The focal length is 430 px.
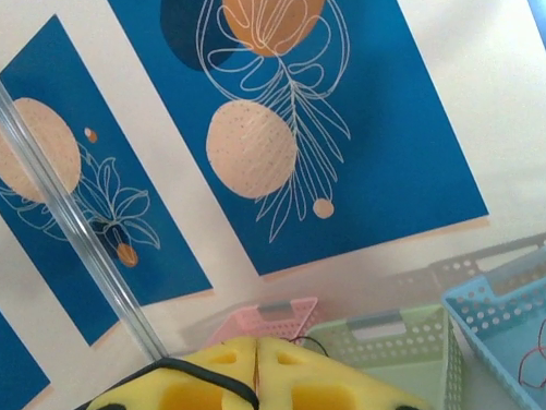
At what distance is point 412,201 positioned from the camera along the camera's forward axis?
2.127 feet

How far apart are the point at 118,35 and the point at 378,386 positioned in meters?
0.80

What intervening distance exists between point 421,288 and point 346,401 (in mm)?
677

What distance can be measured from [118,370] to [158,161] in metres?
0.51

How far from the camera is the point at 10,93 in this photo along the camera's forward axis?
90.9cm

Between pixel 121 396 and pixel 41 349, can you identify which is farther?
pixel 41 349

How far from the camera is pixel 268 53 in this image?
64.2 centimetres

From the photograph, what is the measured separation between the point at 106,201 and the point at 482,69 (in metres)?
0.75

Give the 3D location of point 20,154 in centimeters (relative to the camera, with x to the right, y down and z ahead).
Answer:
(-56.3, -11.3, 92.3)

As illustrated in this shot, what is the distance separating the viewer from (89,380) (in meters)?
0.91

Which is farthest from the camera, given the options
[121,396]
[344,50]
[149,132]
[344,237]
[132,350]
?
[132,350]

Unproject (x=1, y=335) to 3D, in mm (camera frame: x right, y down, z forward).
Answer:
(-521, 250, 793)

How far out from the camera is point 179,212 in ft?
2.78

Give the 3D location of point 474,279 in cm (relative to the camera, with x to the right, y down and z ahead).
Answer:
(26.0, 9.6, 56.1)

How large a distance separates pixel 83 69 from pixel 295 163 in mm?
453

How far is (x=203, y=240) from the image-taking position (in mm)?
853

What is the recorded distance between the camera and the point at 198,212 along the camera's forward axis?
0.83m

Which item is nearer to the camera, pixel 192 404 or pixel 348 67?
pixel 192 404

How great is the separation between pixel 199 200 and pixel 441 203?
1.394ft

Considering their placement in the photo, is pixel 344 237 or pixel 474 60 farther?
pixel 344 237

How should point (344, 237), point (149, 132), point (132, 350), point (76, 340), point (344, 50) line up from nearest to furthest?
point (344, 50) < point (344, 237) < point (149, 132) < point (76, 340) < point (132, 350)

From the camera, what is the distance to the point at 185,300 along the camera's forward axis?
37.37 inches

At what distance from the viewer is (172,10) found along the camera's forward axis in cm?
67.5
